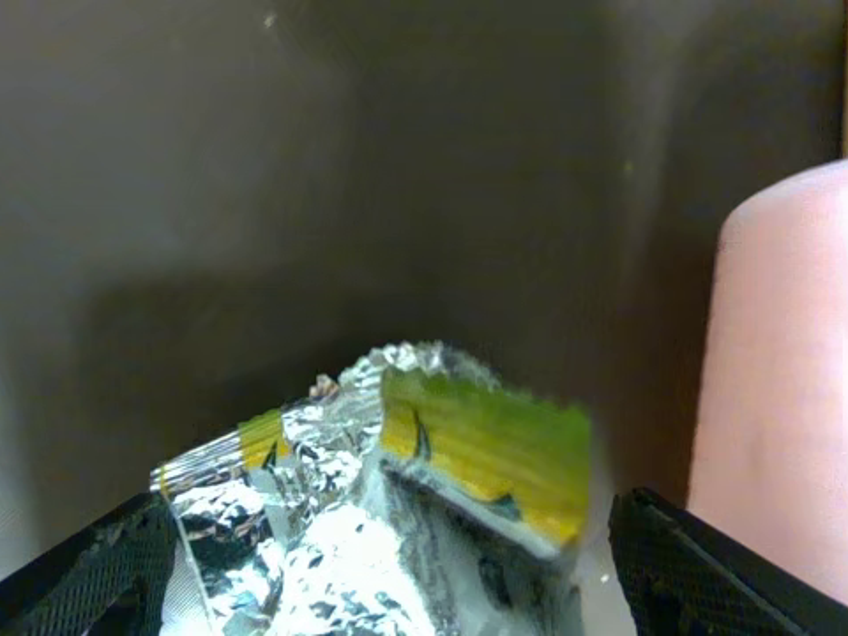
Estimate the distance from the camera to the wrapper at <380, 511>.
That's 11.1 cm.
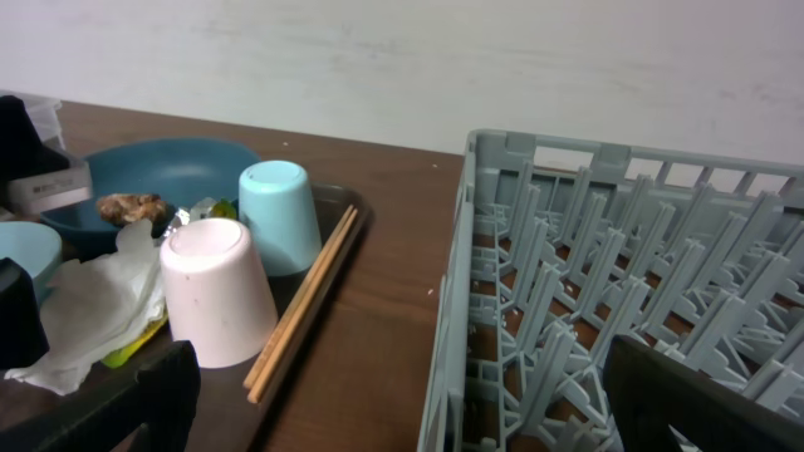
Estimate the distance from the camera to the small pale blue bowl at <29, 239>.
That's 31.1 cm.
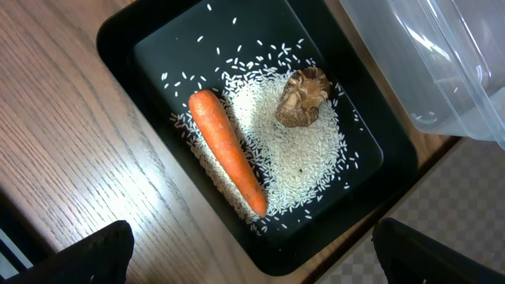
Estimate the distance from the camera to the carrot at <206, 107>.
That's 22.6 cm.
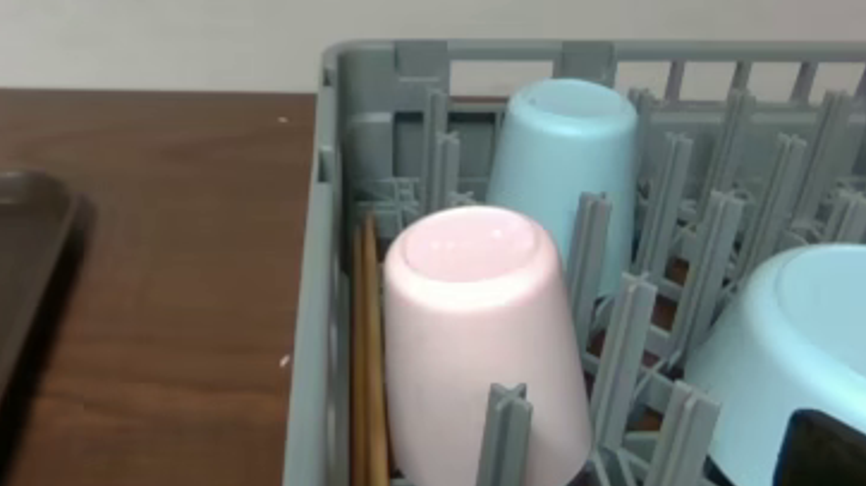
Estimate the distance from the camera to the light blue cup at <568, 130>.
That's 32.5 cm.
